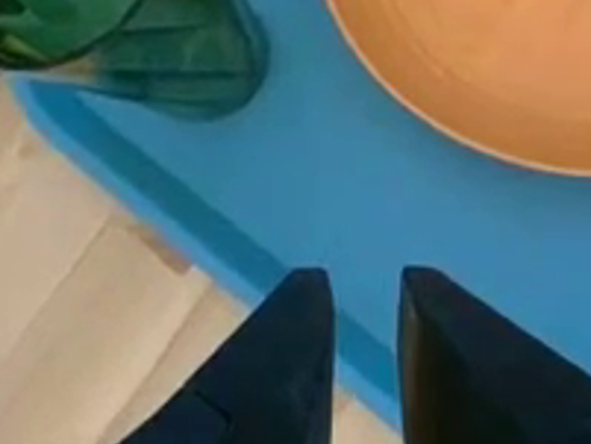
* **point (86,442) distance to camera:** 17.4 in
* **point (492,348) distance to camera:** 3.3 in
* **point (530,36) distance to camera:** 15.6 in
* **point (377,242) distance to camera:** 16.3 in
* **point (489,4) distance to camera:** 15.8 in
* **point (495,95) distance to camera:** 15.5 in
